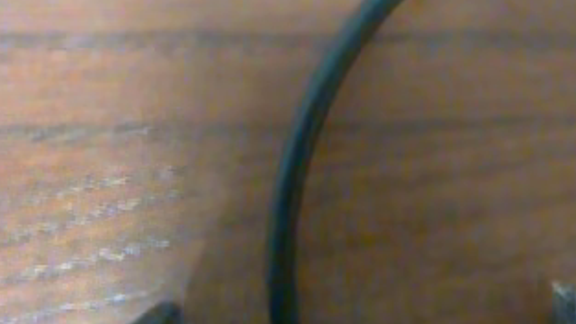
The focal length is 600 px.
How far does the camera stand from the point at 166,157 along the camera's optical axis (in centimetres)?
10.9

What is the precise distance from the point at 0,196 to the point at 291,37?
0.059 meters

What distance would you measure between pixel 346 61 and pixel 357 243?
32mm

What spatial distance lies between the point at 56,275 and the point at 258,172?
4.0 centimetres

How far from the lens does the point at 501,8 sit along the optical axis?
0.104 metres

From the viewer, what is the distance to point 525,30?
10.3 cm

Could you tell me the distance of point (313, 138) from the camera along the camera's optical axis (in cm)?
10.4

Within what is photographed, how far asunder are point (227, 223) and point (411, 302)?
35 mm

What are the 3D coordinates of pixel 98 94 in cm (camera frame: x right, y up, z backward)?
(-3.4, 1.2, -11.1)

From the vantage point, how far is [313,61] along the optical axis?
10.7 centimetres

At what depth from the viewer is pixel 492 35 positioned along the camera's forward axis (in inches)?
4.07

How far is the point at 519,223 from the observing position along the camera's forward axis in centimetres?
10.1

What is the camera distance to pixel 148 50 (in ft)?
0.363

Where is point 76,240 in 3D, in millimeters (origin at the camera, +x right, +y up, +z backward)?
(-37, -14, -110)

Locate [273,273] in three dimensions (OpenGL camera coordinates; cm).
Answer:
(-0.2, -1.9, -10.4)

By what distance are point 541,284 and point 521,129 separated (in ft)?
0.089

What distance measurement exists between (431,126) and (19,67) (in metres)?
0.075

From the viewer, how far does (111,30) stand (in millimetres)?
112
